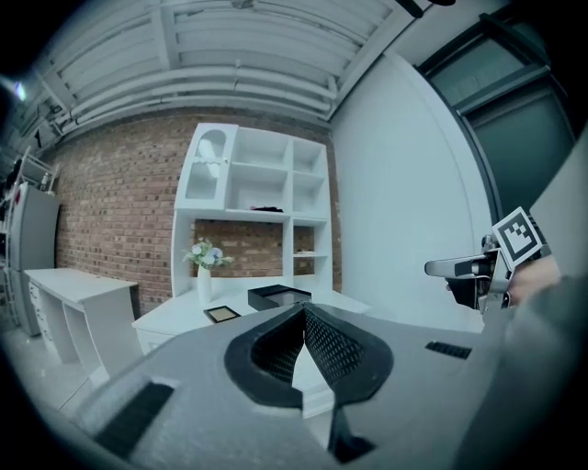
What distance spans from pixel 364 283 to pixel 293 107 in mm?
1814

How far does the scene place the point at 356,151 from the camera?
1093mm

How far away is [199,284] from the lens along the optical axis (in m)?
0.593

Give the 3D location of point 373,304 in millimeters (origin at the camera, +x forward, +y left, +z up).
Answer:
(893, -564, -516)

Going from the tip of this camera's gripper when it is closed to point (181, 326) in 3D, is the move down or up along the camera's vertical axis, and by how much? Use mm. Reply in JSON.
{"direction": "down", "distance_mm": 274}

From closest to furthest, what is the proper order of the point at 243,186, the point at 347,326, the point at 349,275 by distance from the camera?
1. the point at 347,326
2. the point at 243,186
3. the point at 349,275

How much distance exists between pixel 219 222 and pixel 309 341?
1.087 meters

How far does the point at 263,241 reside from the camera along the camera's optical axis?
107.5 cm

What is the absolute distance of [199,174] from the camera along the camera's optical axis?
2.253 ft

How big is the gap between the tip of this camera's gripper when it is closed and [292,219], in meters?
0.772

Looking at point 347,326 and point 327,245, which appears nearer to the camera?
point 347,326

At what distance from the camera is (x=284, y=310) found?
98 millimetres

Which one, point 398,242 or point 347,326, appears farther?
point 398,242

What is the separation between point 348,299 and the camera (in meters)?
0.704

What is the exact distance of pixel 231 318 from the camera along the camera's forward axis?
1.525 ft

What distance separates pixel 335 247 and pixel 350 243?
0.501 feet

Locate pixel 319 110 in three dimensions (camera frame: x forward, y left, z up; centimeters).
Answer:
(121.8, -24.1, 137.5)

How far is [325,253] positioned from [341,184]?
0.798m

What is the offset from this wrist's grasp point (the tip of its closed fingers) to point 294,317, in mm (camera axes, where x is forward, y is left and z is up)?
(-18, 10, -6)

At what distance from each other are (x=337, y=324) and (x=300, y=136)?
1.669 m

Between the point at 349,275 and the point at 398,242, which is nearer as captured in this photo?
the point at 398,242

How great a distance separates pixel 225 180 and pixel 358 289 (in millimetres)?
1251

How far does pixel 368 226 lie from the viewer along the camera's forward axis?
0.992 meters

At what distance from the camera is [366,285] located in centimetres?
98.6

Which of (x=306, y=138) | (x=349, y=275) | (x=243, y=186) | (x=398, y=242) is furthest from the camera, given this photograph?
(x=306, y=138)

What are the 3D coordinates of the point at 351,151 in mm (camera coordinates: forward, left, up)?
(1153, -513, 800)

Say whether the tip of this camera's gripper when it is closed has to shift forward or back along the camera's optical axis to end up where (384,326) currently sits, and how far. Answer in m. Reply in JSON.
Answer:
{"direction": "back", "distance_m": 0.045}
